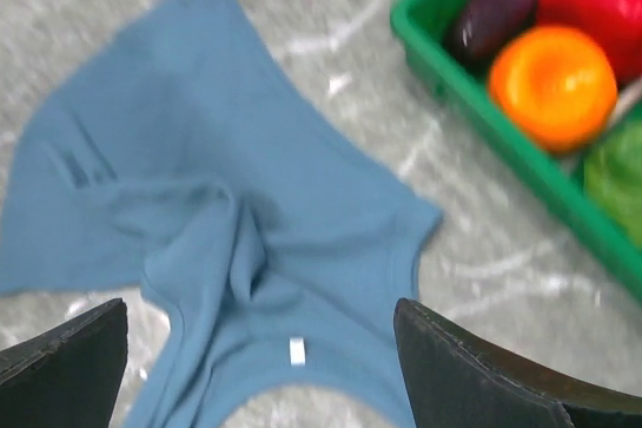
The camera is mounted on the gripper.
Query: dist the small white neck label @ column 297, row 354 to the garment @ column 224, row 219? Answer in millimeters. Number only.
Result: 119
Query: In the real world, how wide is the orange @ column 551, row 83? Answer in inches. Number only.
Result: 3.3
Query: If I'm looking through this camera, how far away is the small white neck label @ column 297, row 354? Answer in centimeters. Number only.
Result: 36.2
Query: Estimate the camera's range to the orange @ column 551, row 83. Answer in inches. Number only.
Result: 12.2
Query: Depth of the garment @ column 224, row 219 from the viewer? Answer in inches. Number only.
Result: 13.5
